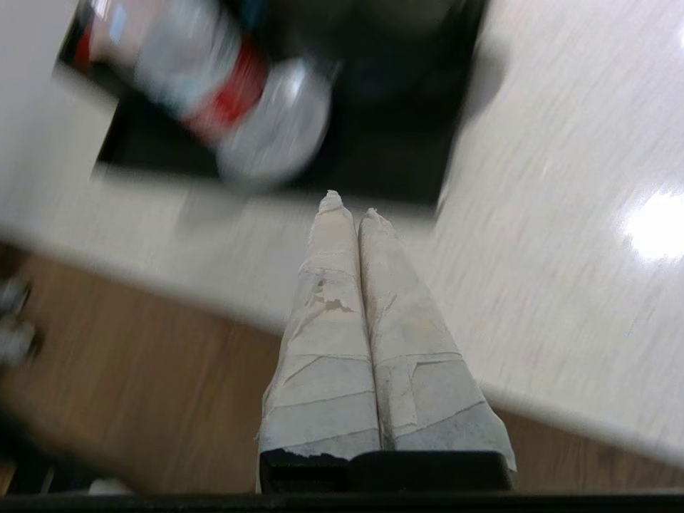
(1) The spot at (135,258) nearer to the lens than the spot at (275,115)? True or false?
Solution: false
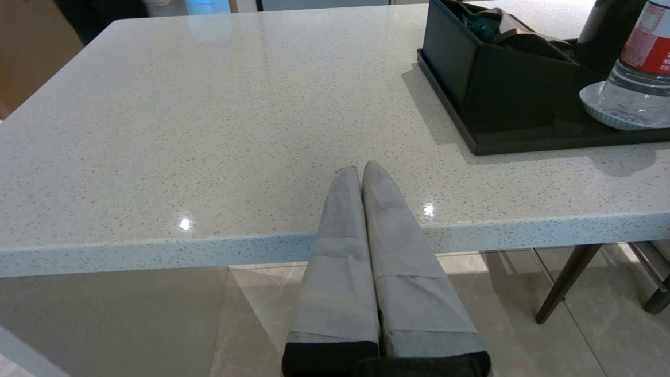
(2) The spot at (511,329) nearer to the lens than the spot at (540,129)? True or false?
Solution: false
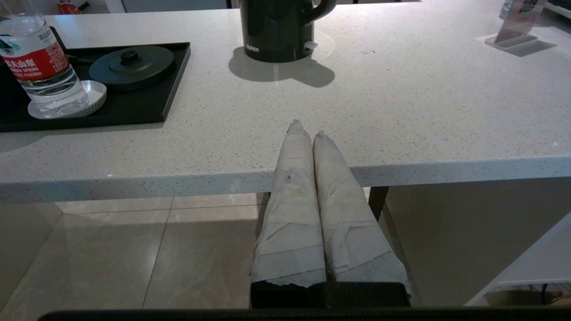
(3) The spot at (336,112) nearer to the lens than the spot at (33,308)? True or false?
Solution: true
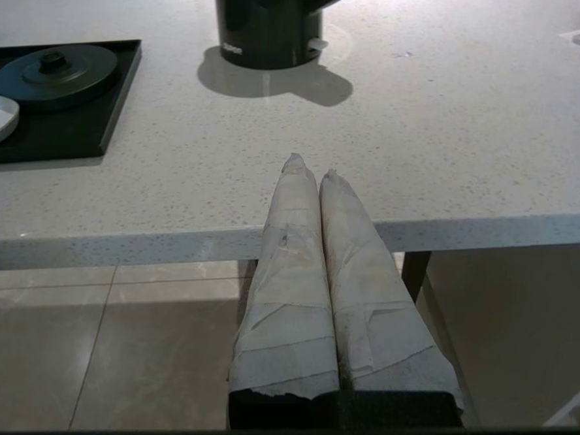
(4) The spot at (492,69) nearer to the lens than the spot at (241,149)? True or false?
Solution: false
